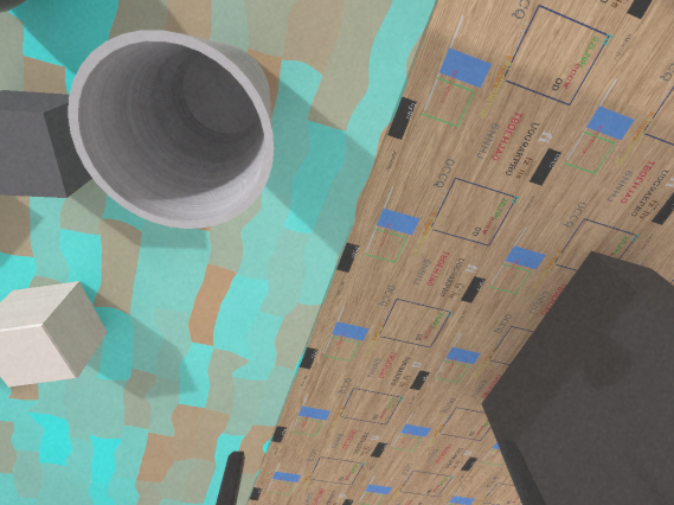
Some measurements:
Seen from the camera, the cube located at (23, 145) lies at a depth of 19.3 centimeters.
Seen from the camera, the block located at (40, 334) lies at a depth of 24.3 centimeters.
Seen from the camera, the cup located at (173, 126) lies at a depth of 20.3 centimeters.
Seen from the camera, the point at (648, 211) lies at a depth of 96.4 centimeters.
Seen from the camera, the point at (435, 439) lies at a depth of 136.3 centimeters.
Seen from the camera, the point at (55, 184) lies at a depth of 20.2 centimeters.
